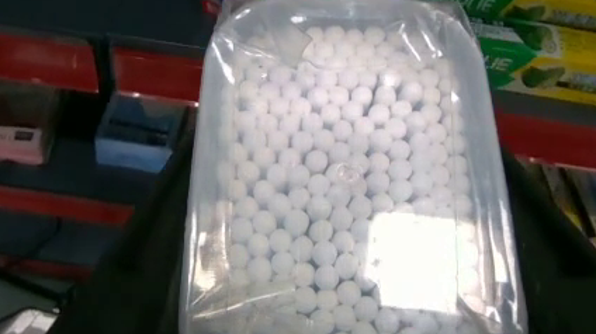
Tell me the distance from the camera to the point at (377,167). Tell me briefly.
Roughly 0.094 metres from the viewpoint.
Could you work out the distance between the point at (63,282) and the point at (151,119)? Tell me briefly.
Best guess: 0.598 metres.
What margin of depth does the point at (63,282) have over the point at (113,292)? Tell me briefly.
1.037 metres, approximately.
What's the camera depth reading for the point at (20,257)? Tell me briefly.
Around 1.067 metres.
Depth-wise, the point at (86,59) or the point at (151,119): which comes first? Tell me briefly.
The closer one is the point at (86,59).
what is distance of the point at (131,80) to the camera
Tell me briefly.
The point at (131,80) sits about 0.361 metres away.
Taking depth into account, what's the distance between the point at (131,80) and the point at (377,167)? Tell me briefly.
It comes to 0.311 metres.
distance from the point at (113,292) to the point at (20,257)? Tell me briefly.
Best guess: 1.168 metres.
